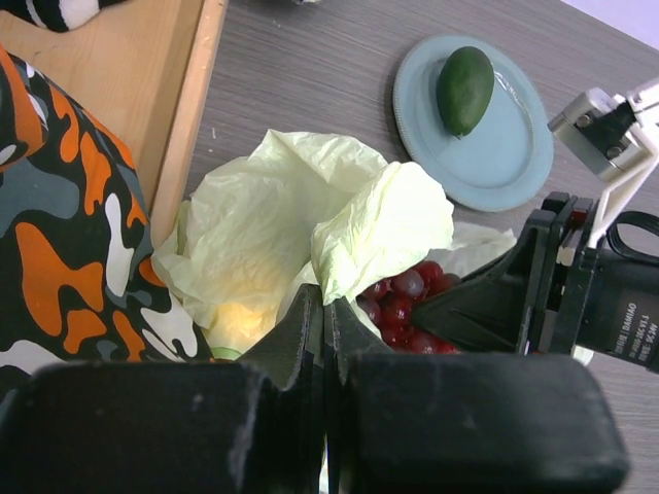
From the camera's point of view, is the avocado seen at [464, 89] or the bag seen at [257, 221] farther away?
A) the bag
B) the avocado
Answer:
B
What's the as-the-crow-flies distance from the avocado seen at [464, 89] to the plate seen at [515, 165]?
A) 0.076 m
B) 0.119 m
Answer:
B
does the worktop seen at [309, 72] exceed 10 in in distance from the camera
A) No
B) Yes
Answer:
B
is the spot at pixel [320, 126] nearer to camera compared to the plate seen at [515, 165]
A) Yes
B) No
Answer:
A
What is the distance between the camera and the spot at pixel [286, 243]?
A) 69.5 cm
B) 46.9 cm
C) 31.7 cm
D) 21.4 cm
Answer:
D
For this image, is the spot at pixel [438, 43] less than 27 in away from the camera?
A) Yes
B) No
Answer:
A
